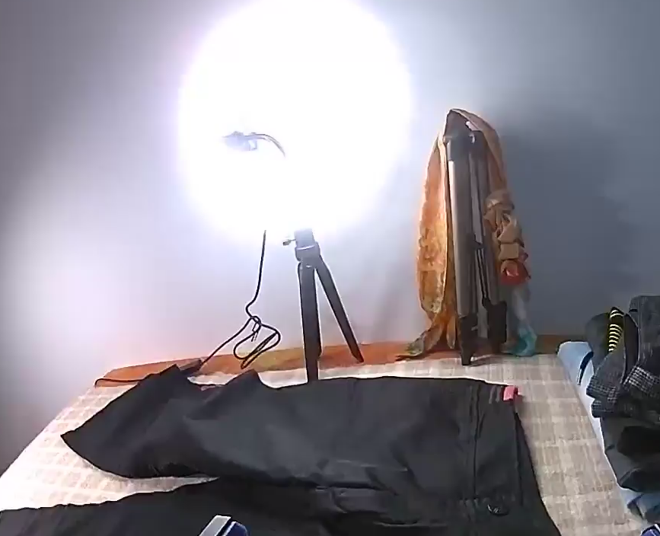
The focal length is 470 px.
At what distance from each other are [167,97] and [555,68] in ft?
1.80

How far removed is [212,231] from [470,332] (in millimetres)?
414

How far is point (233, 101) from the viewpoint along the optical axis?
0.65 metres

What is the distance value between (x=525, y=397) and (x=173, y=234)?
0.58 metres

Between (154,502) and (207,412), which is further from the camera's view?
(207,412)

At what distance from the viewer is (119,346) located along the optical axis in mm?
853

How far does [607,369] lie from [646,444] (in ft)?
0.26

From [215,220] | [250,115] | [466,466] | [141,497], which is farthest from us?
[215,220]

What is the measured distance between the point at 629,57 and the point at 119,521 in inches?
32.31

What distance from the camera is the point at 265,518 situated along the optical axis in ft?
1.25

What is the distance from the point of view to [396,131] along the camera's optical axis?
0.61 metres

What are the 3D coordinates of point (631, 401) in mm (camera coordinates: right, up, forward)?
(241, -100, 313)

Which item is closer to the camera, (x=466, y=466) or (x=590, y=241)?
(x=466, y=466)

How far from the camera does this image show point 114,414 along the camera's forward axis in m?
0.65

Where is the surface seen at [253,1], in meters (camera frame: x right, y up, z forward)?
(-0.131, 0.391, 0.603)

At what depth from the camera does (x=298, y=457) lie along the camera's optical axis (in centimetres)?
44.1

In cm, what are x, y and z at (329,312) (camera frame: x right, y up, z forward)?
(-0.1, -6.6, 70.4)

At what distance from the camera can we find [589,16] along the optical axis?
493 mm

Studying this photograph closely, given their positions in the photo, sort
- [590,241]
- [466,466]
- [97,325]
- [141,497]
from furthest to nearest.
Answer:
[97,325], [590,241], [141,497], [466,466]

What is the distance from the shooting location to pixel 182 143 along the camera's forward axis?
0.69 metres

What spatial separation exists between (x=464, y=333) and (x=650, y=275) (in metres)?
0.29

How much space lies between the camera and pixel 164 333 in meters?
0.81
